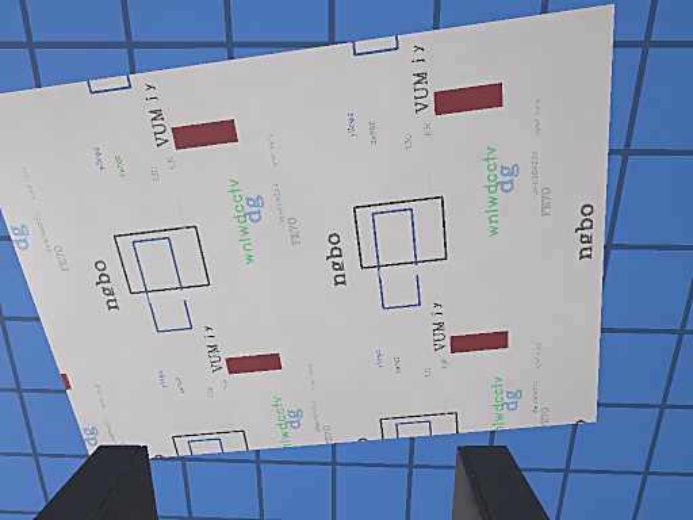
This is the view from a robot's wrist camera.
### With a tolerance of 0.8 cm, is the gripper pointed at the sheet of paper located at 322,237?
No

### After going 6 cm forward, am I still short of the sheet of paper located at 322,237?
Yes

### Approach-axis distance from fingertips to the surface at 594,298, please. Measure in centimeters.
14.1 cm

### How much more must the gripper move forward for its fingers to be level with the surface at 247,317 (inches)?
5.8 in

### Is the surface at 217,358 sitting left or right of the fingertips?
Left

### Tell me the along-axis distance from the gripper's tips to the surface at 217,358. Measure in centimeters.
14.8 cm

